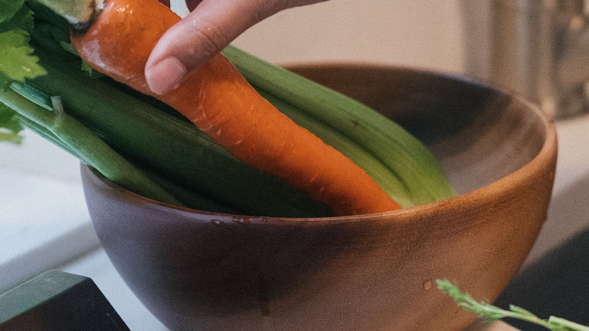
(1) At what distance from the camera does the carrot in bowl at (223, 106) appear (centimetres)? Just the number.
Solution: 87.1
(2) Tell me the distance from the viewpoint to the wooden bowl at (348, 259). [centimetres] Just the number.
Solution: 83.5
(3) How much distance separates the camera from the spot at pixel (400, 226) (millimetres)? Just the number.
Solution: 833
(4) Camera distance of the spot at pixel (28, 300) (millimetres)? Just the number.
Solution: 846
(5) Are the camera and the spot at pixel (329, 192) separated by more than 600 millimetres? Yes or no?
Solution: yes
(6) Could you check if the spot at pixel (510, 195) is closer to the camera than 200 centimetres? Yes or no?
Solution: yes
